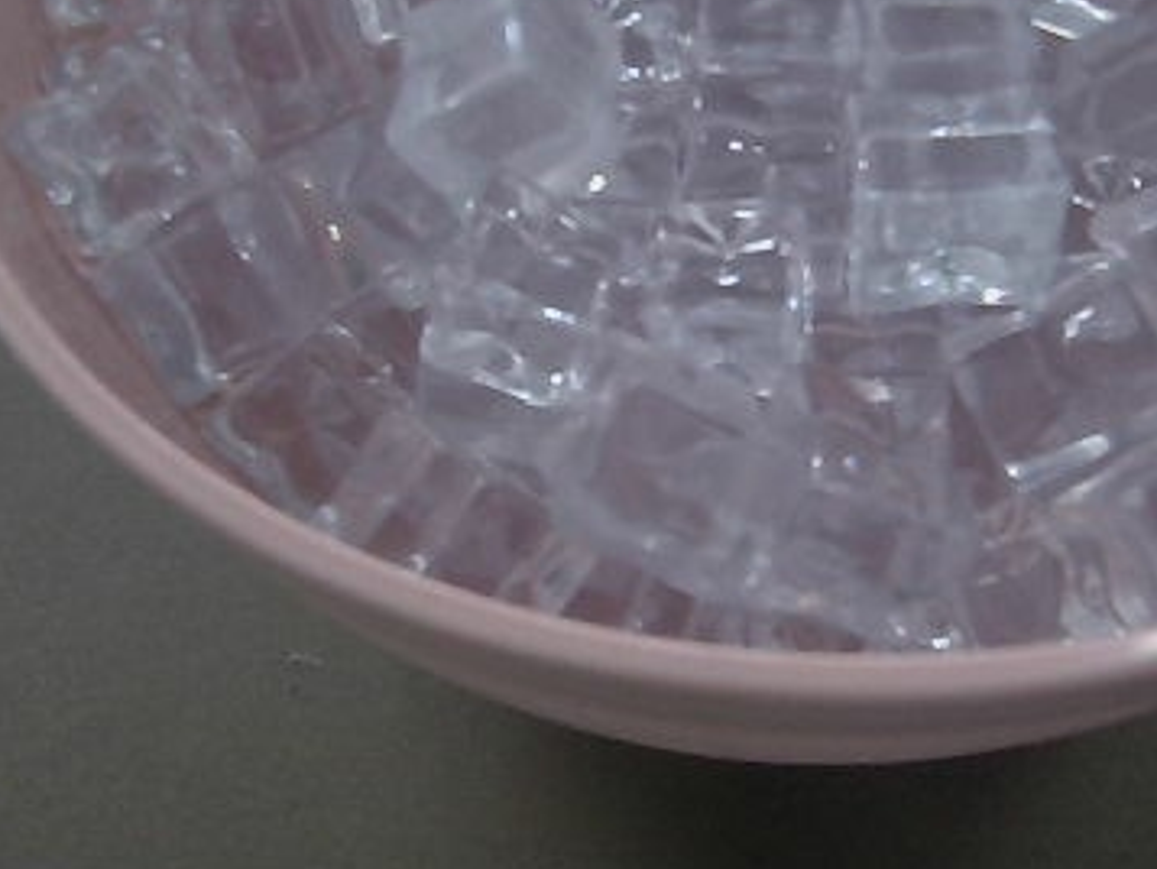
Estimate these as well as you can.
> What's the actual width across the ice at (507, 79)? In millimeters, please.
I'd say 30 mm.
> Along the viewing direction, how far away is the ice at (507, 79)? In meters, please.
It's 0.172 m away.
